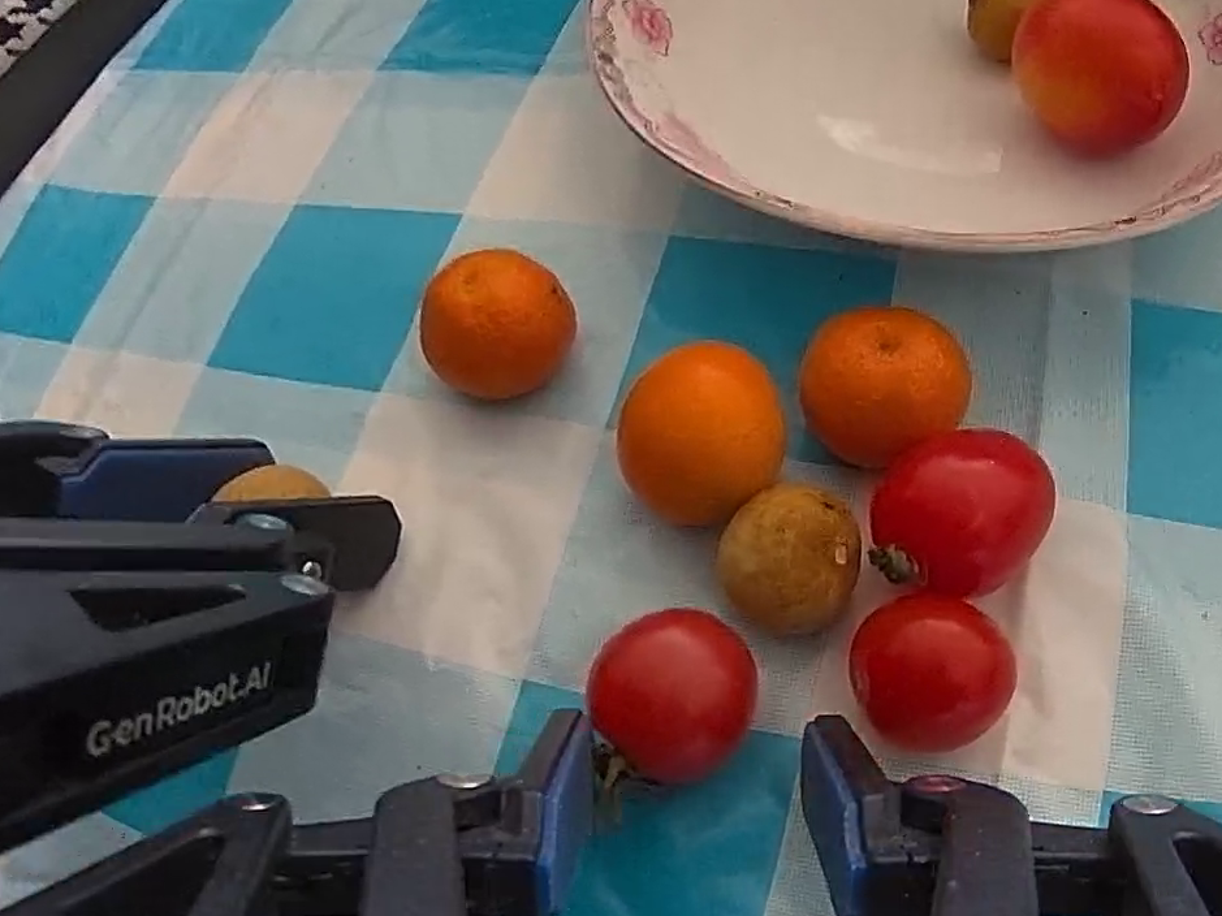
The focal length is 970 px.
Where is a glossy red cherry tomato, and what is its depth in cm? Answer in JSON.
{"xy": [672, 692], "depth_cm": 15.9}
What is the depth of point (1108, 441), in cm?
19.3
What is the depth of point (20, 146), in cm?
27.9
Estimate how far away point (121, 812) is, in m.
0.181
